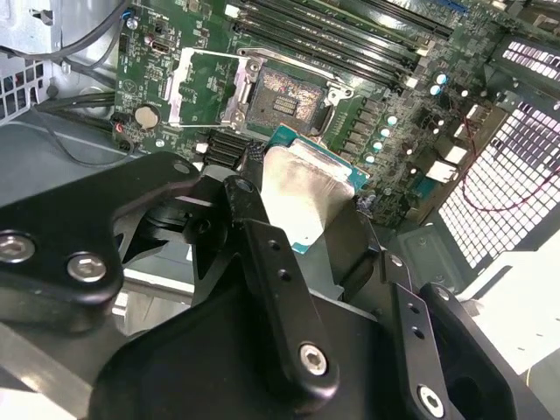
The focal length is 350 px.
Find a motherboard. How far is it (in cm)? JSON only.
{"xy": [380, 80], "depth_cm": 28.8}
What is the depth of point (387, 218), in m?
0.37
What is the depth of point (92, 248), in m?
0.07
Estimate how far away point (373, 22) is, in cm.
26.2
